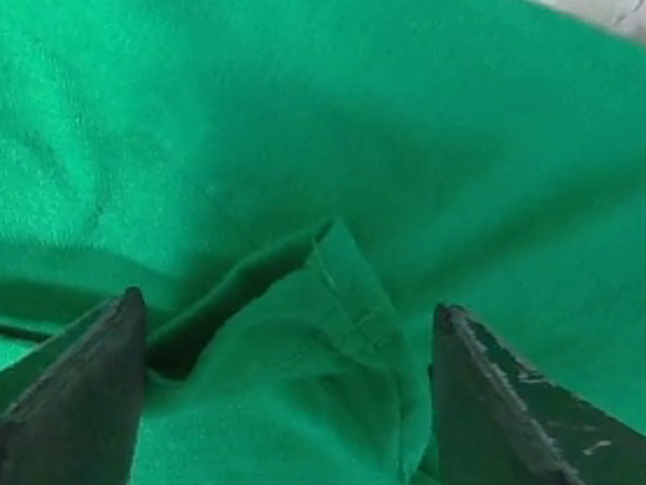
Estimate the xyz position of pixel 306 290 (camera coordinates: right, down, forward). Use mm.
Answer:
(-3, 9, 174)

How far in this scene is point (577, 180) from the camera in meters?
0.167

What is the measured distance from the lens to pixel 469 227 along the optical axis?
0.171 meters

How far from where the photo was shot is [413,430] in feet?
0.616

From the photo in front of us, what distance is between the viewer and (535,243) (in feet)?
0.564

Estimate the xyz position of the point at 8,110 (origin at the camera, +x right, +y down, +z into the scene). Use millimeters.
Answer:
(-58, -24, 167)

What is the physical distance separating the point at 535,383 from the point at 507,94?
0.225 feet

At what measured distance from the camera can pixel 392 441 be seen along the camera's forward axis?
0.188 metres

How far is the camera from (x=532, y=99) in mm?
161

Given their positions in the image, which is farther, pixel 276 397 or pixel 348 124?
pixel 276 397

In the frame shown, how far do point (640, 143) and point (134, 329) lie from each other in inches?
3.71

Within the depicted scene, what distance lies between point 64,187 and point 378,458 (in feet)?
0.273

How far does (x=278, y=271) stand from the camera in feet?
0.575

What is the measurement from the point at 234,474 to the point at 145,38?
9.3 cm

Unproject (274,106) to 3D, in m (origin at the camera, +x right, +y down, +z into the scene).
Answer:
(-0.009, -0.025, 0.164)

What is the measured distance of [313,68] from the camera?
0.527 ft

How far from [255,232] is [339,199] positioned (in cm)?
1.7

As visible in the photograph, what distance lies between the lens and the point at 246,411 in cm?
18.7

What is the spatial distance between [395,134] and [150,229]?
50 millimetres
